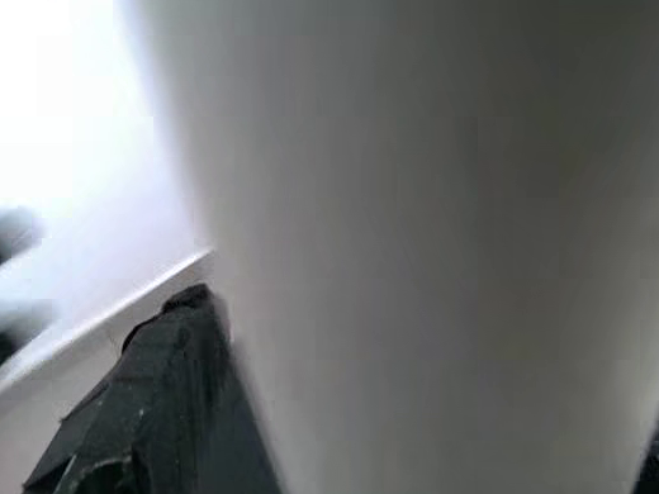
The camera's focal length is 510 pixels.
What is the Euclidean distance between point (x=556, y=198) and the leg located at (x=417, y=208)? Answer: 1.3cm
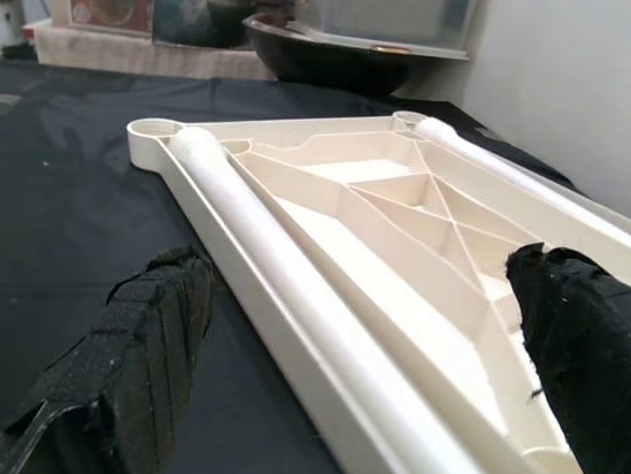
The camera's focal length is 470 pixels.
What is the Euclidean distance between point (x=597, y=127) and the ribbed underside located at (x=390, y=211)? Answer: 34.7cm
